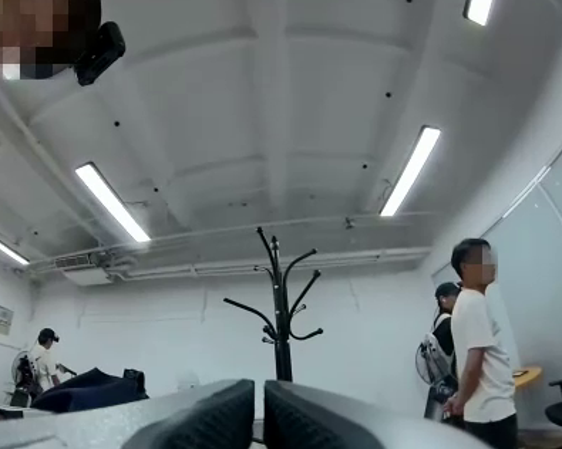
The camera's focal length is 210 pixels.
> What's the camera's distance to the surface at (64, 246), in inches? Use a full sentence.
The surface at (64, 246) sits 121.0 in from the camera.
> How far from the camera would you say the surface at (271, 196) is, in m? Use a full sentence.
The distance between the lens and the surface at (271, 196) is 3.530 m.
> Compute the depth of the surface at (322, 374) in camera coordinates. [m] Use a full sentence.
From where the picture was taken, the surface at (322, 374) is about 2.533 m away.
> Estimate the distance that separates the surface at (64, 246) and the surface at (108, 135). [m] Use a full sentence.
The 3D distance between the surface at (64, 246) and the surface at (108, 135) comes to 2.738 m.
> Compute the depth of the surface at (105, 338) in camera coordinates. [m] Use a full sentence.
The surface at (105, 338) is at a depth of 2.730 m.
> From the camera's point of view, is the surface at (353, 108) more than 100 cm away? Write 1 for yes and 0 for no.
1
